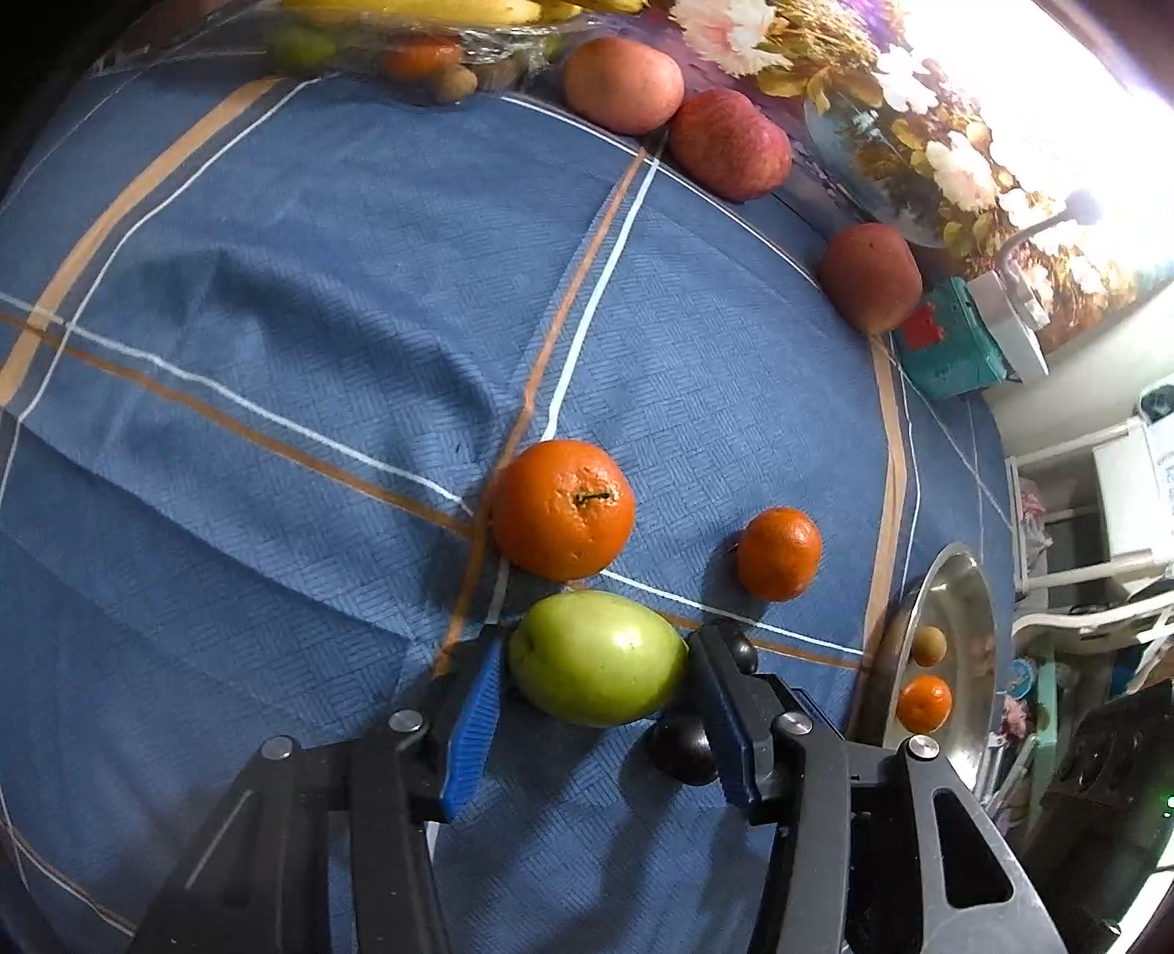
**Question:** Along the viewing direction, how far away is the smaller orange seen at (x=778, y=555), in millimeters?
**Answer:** 152 millimeters from the camera.

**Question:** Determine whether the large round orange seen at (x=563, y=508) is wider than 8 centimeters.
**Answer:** no

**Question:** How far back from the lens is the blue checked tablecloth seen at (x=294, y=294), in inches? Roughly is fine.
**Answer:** 4 inches from the camera.

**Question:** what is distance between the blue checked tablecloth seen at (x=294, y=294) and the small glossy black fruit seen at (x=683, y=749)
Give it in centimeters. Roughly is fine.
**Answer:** Looks like 19 centimeters.

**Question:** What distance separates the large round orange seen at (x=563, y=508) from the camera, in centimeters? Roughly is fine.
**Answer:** 11 centimeters, roughly.

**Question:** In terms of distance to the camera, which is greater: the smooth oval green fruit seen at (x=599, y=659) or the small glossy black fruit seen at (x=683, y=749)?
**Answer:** Probably the small glossy black fruit.

